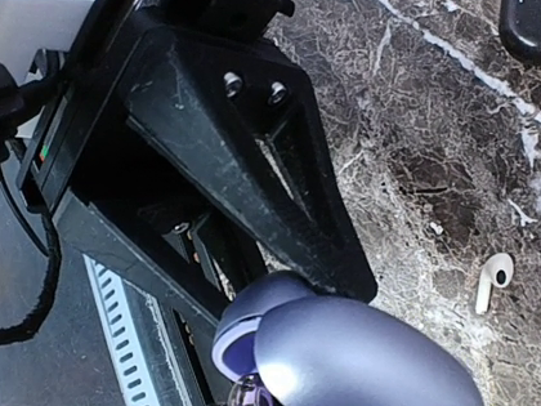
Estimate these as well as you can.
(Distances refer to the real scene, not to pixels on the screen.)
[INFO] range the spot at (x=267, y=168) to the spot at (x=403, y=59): 181 millimeters
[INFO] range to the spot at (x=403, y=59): 244 millimeters
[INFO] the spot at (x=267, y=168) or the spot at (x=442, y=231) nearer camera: The spot at (x=267, y=168)
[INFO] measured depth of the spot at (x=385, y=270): 231 millimeters
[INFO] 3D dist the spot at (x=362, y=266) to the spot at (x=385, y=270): 130 millimeters
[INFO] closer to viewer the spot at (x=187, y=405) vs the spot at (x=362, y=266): The spot at (x=362, y=266)
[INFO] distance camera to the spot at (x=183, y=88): 93 millimeters
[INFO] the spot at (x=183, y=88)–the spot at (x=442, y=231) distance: 170 millimeters
